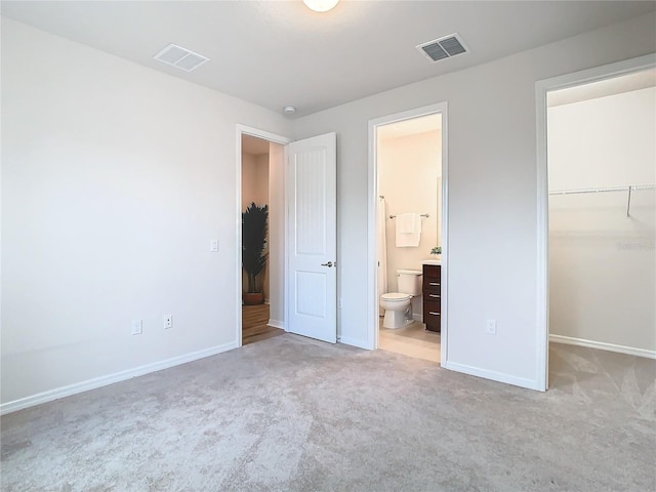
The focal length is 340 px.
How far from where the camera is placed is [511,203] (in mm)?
2736

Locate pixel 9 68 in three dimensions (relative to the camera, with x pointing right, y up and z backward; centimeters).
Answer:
(-213, 119, -228)

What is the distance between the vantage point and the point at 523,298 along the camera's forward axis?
106 inches

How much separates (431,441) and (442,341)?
126 centimetres

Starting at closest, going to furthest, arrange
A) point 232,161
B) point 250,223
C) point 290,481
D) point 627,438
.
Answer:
point 290,481 < point 627,438 < point 232,161 < point 250,223

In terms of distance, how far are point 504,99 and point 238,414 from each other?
10.2 ft

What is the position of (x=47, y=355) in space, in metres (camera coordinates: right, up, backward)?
(-2.02, -0.78, -2.45)

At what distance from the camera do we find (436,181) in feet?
15.7

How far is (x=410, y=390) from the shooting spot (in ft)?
8.52

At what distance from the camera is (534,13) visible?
2199 millimetres

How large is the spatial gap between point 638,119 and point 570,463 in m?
3.43

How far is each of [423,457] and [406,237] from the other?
135 inches

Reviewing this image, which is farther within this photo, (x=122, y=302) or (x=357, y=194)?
(x=357, y=194)

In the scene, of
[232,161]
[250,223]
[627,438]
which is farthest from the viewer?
[250,223]

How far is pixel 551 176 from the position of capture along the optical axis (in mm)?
3902

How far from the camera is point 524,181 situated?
2678 mm

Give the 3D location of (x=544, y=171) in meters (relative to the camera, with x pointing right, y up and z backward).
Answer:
(1.64, 0.56, -2.58)

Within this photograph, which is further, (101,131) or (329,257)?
(329,257)

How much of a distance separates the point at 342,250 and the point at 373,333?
0.95 metres

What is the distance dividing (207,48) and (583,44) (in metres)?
2.78

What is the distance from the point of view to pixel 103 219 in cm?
270

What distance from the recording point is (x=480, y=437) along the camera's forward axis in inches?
77.4

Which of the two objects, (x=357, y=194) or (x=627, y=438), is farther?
(x=357, y=194)
